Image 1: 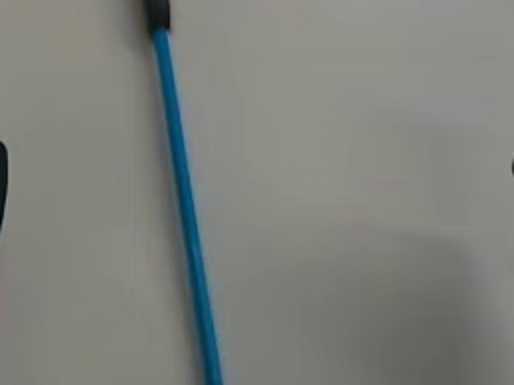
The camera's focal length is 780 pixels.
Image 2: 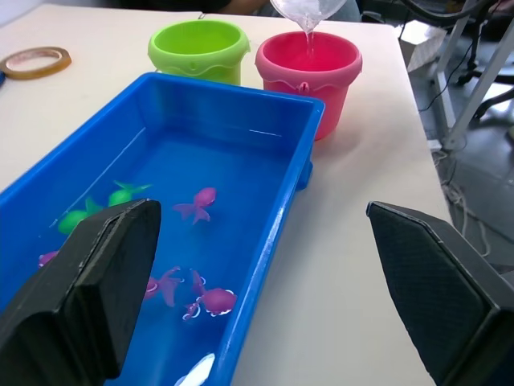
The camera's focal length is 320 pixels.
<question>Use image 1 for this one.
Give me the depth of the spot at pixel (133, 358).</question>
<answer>~10.2cm</answer>
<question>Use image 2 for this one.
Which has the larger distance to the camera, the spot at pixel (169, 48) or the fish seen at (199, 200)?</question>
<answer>the spot at pixel (169, 48)</answer>
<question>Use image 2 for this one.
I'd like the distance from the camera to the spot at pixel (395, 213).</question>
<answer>~8.4cm</answer>
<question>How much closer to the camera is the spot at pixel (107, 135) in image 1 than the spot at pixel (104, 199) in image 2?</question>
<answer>18.1cm</answer>
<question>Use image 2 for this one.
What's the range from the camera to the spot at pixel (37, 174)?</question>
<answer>~23.7cm</answer>
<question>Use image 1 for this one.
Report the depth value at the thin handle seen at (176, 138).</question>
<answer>~11.1cm</answer>
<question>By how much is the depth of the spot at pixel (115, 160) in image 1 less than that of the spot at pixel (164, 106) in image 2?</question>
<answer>24.6cm</answer>
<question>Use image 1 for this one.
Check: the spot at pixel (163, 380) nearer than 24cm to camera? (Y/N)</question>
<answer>Y</answer>
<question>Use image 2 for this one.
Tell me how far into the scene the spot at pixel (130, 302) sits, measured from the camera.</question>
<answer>~7.1cm</answer>
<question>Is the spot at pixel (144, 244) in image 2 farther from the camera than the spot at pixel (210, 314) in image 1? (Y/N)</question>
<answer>N</answer>
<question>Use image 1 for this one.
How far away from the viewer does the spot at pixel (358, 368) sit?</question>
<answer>~10.4cm</answer>
